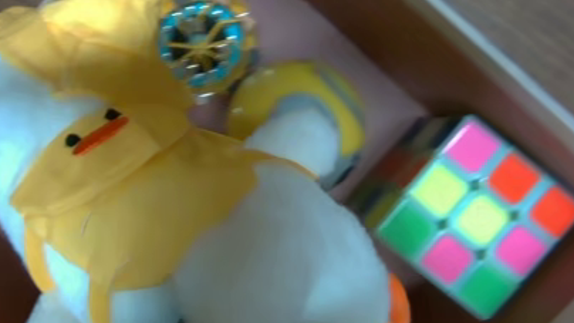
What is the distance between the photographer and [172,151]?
3.97 inches

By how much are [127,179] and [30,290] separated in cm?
15.0

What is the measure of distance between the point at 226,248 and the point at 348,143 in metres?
0.108

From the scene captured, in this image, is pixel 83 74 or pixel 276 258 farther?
pixel 83 74

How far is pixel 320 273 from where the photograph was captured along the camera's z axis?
0.092 m

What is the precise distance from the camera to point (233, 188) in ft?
0.313

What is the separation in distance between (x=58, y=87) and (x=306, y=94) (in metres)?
0.096

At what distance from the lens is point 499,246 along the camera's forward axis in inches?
7.13

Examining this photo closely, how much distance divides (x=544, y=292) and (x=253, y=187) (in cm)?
13.1

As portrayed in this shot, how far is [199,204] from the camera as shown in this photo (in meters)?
0.093

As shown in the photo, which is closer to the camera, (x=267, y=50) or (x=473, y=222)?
(x=473, y=222)

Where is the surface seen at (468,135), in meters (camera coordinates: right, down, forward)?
(0.066, -0.009, 0.179)

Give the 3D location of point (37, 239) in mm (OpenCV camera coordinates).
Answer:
(-55, 17, 95)

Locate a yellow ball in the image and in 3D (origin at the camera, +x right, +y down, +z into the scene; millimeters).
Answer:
[279,86], at (-4, -29, 182)

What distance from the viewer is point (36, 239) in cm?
9.6

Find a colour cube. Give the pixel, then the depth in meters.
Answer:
(479, 216), 0.180 meters

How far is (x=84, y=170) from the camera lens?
0.311ft

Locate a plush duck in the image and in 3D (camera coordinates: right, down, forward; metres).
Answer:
(142, 179), at (-0.031, 0.004, 0.096)

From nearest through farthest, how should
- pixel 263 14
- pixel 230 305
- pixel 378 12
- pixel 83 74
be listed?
pixel 230 305 → pixel 83 74 → pixel 378 12 → pixel 263 14

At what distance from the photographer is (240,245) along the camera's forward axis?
88 mm
